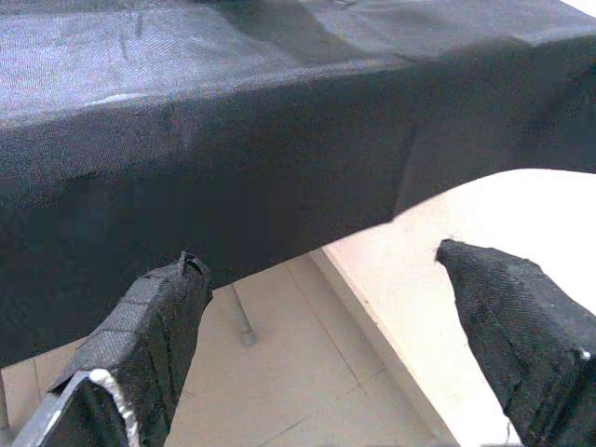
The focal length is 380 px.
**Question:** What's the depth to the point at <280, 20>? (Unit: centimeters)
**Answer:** About 21.4cm.

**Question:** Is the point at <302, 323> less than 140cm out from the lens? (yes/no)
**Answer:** Yes.

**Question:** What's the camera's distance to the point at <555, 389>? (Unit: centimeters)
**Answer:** About 6.4cm.

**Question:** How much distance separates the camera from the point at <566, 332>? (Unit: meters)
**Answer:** About 0.062m.

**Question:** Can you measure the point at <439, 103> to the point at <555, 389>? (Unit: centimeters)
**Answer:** About 19.6cm.

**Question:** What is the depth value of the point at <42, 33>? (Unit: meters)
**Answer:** About 0.167m.

